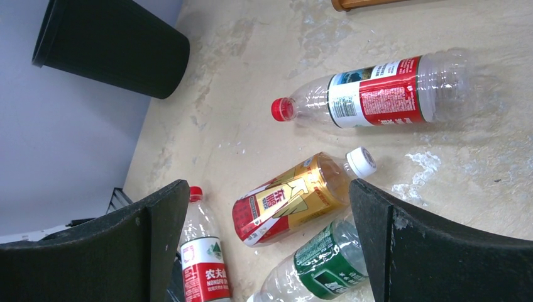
Operator: What is the lateral distance, with direction, from the gripper tips to the gold-and-red label at column 295, row 198?
Robot: 27 mm to the right
Operator: Locate the green label with one point.
Robot: column 320, row 265
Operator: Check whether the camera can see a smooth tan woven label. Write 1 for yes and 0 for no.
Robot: 0
Operator: Does this frame include the red-and-white label? Write 1 for yes and 0 for no.
Robot: 1
